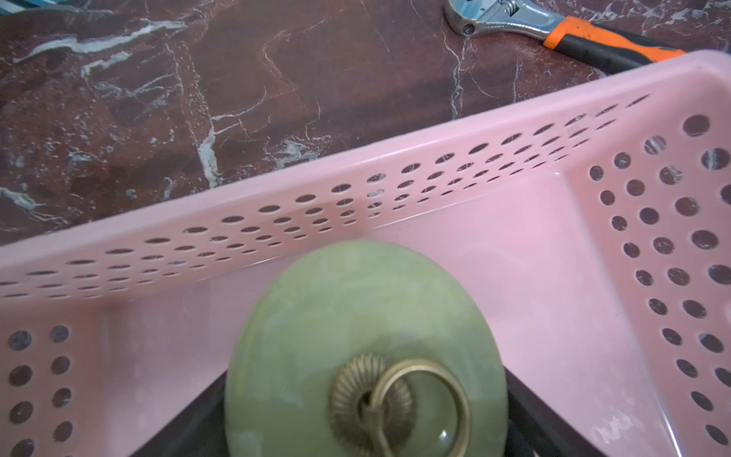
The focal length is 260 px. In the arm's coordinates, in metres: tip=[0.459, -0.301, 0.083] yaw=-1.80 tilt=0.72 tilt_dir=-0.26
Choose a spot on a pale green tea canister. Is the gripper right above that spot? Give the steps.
Pale green tea canister: pixel (356, 316)
Going straight down, the gripper lands at: (365, 372)
Offset right in the image ~ -0.004 m
Offset up in the image ~ 0.021 m
Image right, in the arm's axes = (cos(yaw), sin(yaw)) = (cos(-1.80), sin(-1.80)) = (-0.227, -0.974)
Image up, in the arm's axes = (-sin(yaw), cos(yaw)) = (0.974, -0.227)
Move = offset right * image right + offset up * image up = -0.004 * (-0.227, -0.974) + 0.021 * (0.974, -0.227) = (0.021, -0.001) m
Goal = tip + move = (0.459, -0.301) + (0.021, -0.001) = (0.480, -0.302) m
Distance to move = sqrt(0.021**2 + (-0.001)**2) = 0.021 m
Lined up (within 0.02 m)? 0.021 >= 0.02, so no
